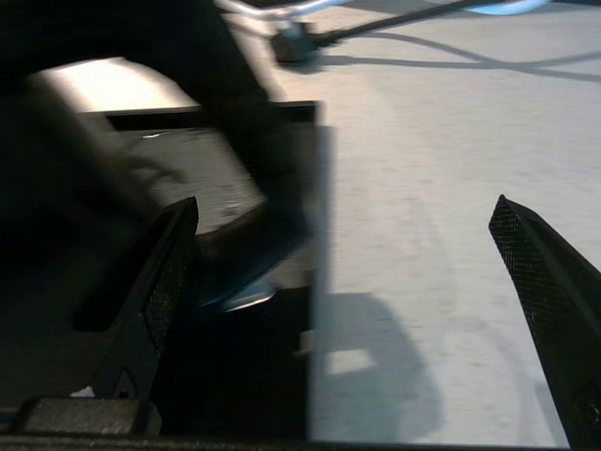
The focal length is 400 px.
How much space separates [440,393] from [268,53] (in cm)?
27.7

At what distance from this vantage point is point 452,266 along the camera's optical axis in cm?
23.2

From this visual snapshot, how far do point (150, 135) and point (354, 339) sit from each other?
0.204 m

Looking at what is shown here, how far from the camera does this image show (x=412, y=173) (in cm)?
26.6

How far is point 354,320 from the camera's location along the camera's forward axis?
224mm

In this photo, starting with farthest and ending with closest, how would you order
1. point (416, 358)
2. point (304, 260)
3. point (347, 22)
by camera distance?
point (347, 22) > point (304, 260) > point (416, 358)

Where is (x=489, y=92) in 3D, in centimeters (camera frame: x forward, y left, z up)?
(29.0, -13.9, 9.7)

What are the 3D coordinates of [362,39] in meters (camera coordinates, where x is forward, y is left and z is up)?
(0.330, -0.051, 0.153)

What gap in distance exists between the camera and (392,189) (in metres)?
0.262

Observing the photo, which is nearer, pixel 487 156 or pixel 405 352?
pixel 405 352

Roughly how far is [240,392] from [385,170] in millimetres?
163

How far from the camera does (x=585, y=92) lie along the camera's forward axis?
0.920 feet

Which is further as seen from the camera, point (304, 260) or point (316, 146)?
point (316, 146)

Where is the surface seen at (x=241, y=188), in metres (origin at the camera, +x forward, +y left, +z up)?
(0.271, 0.039, 0.025)

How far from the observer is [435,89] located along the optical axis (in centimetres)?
29.7

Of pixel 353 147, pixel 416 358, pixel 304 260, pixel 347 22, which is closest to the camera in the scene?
pixel 416 358

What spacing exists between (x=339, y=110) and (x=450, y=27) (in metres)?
0.126

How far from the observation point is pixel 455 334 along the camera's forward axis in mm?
214

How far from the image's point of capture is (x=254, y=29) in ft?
1.118

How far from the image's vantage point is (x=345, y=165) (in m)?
0.274

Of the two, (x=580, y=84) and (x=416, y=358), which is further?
(x=580, y=84)

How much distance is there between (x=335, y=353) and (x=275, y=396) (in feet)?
0.125

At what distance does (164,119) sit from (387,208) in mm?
174
